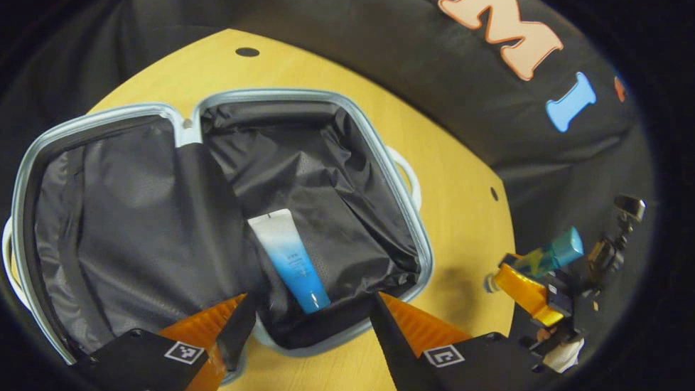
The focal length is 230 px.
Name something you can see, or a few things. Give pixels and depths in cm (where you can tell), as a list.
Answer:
- white-to-blue tube (289, 256): 22.2 cm
- yellow table (460, 181): 57.1 cm
- bottle (552, 252)
- pale blue suitcase (403, 210): 29.4 cm

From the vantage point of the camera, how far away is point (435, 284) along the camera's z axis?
1.192 feet

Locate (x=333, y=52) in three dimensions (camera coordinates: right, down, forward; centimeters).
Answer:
(-2.1, -43.0, 49.3)

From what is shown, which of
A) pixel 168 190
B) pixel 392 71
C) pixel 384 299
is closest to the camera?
pixel 384 299

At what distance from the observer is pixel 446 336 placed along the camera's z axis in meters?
0.082

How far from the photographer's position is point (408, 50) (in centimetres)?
45.0

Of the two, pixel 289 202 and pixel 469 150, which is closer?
pixel 289 202

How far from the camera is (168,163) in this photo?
0.176m

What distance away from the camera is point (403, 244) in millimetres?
292

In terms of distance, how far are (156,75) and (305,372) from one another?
0.588m

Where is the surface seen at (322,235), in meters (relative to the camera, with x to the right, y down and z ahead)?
(-0.029, 0.055, 0.269)

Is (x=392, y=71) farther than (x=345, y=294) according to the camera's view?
Yes

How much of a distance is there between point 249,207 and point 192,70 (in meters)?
0.349

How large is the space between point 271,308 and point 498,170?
0.920 m

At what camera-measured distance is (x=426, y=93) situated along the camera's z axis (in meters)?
0.567

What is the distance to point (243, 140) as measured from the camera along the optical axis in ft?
0.862

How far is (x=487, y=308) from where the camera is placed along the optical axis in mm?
428

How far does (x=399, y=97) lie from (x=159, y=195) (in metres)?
0.644
